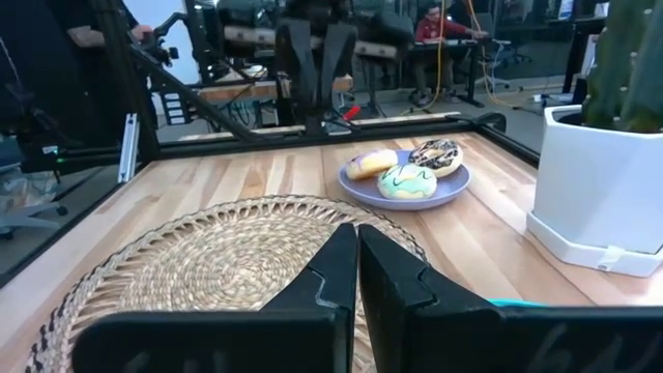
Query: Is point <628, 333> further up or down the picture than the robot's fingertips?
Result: down
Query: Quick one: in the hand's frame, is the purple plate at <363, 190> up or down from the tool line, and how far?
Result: 12.4 centimeters down
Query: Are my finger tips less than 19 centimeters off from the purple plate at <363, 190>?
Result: nope
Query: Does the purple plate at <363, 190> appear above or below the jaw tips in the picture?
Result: above
